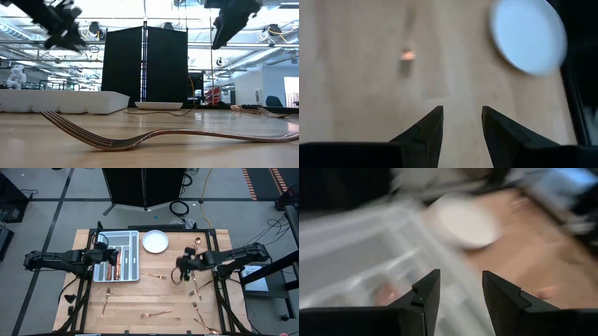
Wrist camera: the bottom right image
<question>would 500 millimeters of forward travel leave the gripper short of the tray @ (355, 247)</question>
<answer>Nope.</answer>
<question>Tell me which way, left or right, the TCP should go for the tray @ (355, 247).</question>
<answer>Left.</answer>
